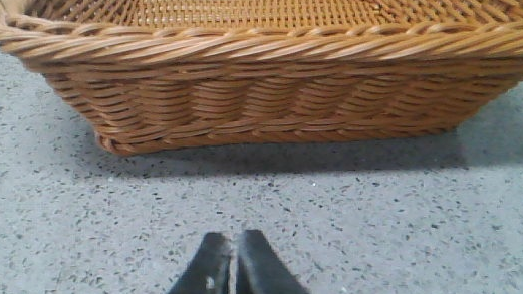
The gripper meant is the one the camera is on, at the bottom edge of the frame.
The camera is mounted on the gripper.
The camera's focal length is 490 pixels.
**In your own frame, how far and which ways do you need to move to touch the brown wicker basket near [281, 69] in inches? A rough figure will do.**
right: 1 inch; up: 1 inch; forward: 3 inches

